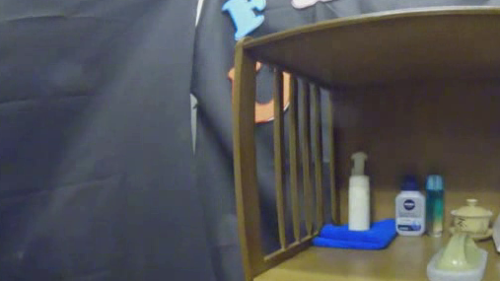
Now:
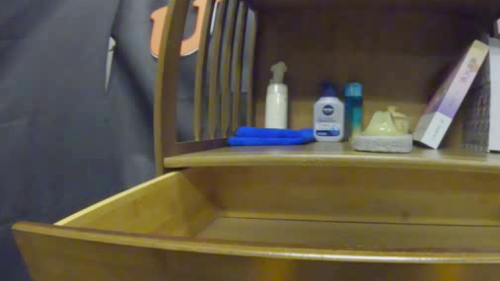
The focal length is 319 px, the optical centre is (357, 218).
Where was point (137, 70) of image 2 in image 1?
[220, 126]
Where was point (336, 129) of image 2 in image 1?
[418, 224]
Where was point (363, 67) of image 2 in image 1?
[442, 150]
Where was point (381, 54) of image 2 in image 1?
[462, 137]
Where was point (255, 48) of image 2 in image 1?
[334, 130]
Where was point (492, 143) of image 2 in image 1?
out of view
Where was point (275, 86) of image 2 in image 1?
[356, 178]
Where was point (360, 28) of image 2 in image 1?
[438, 107]
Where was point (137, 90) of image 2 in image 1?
[222, 152]
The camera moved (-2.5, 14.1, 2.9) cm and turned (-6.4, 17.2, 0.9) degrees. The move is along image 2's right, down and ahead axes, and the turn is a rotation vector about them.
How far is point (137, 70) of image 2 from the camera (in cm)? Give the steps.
Match in image 1: (220, 126)
Lens distortion: too large to triangulate
Estimated depth ≈ 82.1 cm
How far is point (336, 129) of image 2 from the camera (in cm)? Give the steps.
Match in image 1: (418, 224)
Lens distortion: too large to triangulate
Estimated depth ≈ 61.7 cm
